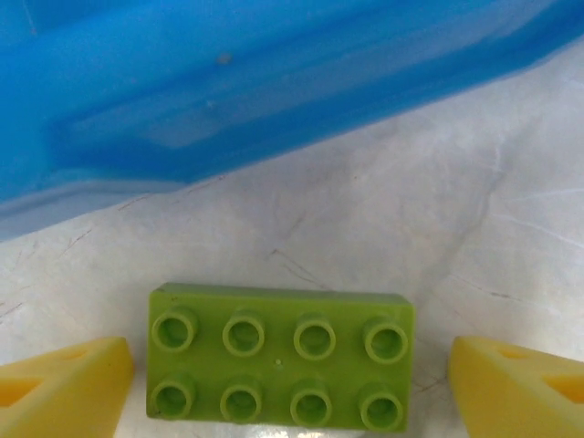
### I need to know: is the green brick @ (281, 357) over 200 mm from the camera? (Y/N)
N.

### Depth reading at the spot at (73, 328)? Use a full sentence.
From the viewpoint of this photo, the spot at (73, 328) is 95 mm away.

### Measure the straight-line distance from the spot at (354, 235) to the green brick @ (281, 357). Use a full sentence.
The vector from the spot at (354, 235) to the green brick @ (281, 357) has a length of 35 mm.

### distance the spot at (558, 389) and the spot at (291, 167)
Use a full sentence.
In the real scene, the spot at (558, 389) and the spot at (291, 167) are separated by 74 mm, point to point.

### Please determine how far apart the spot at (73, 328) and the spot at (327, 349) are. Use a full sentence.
The real-world distance between the spot at (73, 328) and the spot at (327, 349) is approximately 68 mm.

